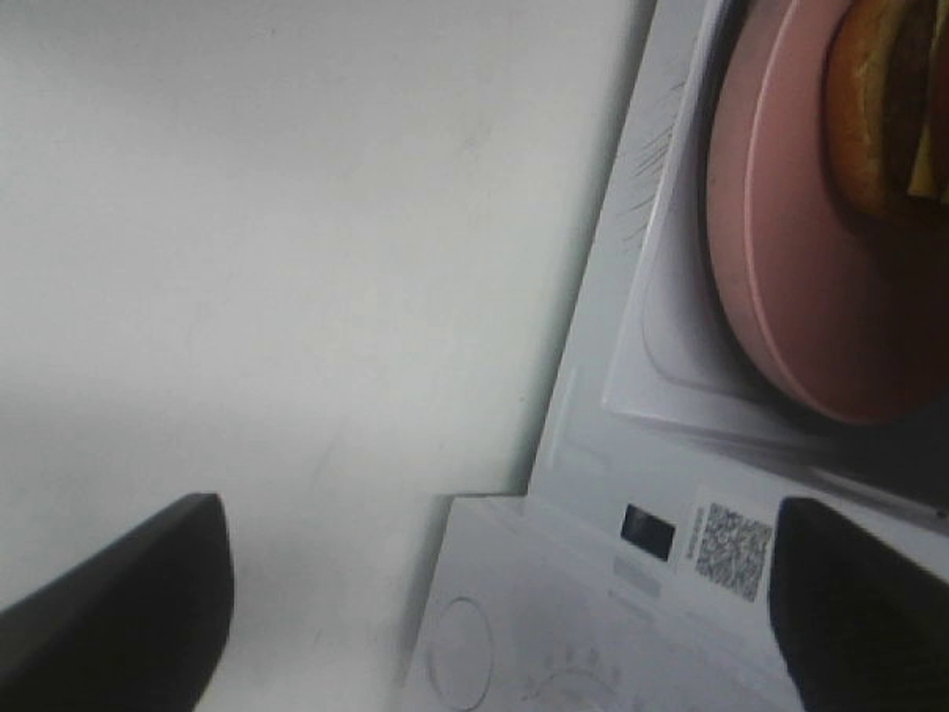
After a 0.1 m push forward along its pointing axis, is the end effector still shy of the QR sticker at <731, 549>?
No.

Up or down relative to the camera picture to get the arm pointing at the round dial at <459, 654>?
down

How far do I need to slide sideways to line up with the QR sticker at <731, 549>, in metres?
right 0.060

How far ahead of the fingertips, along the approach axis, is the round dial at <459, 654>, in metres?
0.122

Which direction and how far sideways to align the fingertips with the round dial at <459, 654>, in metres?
left 0.013

